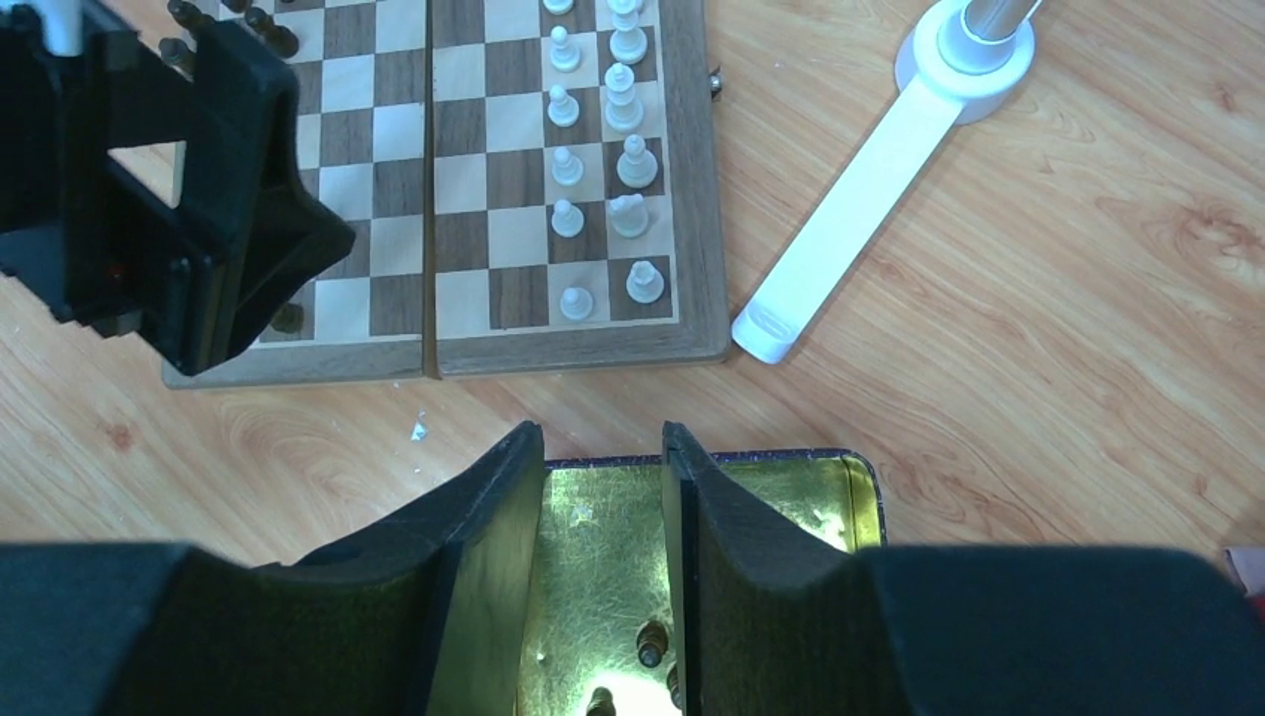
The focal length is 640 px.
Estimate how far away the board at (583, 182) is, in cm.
32.5
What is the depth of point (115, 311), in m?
0.18
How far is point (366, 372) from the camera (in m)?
0.32
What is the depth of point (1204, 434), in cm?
30.4
